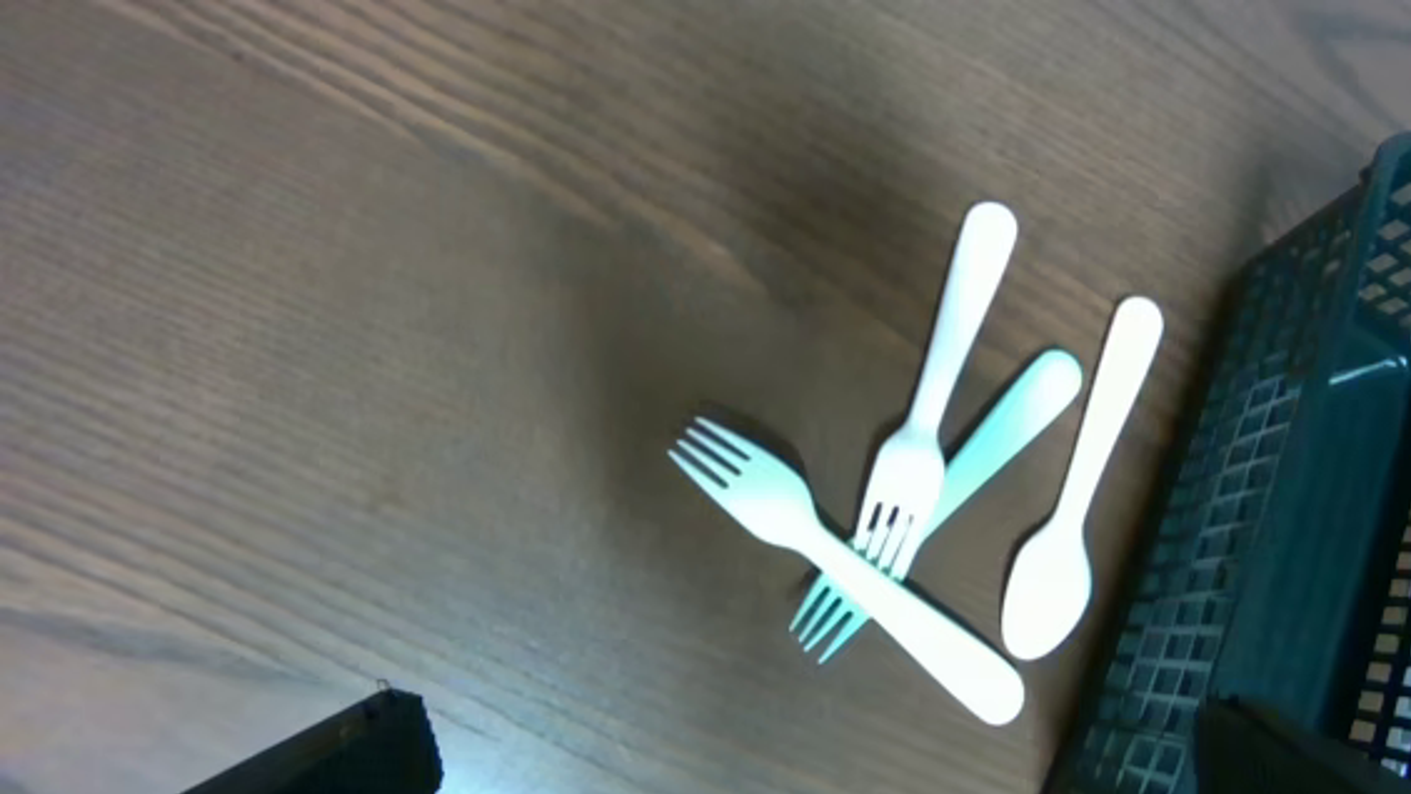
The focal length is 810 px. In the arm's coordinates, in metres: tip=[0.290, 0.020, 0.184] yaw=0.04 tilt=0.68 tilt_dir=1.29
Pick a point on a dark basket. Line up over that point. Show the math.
Dark basket: pixel (1362, 590)
Where the gripper would land: (661, 649)
Offset right in the picture ~ 0.289 m
Offset up in the picture ~ 0.022 m
Picture right, in the arm's axes = (cos(yaw), sin(yaw)) = (cos(0.04), sin(0.04)) = (0.999, 0.040)
Picture up, in the arm's axes = (-sin(yaw), cos(yaw)) = (-0.040, 0.999)
Move = offset right * picture right + offset up * picture up = 0.289 * (0.999, 0.040) + 0.022 * (-0.040, 0.999) = (0.288, 0.034) m
New position = tip + move = (0.290, 0.020) + (0.288, 0.034) = (0.578, 0.054) m
Distance to move = sqrt(0.288**2 + 0.034**2) = 0.290 m
Lined up already (within 0.02 m)? 0.290 >= 0.02, so no
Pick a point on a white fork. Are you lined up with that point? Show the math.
White fork: pixel (907, 470)
Where the gripper would land: (661, 649)
Offset right in the picture ~ 0.085 m
Offset up in the picture ~ 0.065 m
Picture right, in the arm's axes = (cos(yaw), sin(yaw)) = (cos(0.04), sin(0.04)) = (0.999, 0.040)
Picture up, in the arm's axes = (-sin(yaw), cos(yaw)) = (-0.040, 0.999)
Move = offset right * picture right + offset up * picture up = 0.085 * (0.999, 0.040) + 0.065 * (-0.040, 0.999) = (0.082, 0.068) m
New position = tip + move = (0.290, 0.020) + (0.082, 0.068) = (0.372, 0.088) m
Distance to move = sqrt(0.082**2 + 0.068**2) = 0.107 m
Lined up (within 0.02 m)? 0.107 >= 0.02, so no
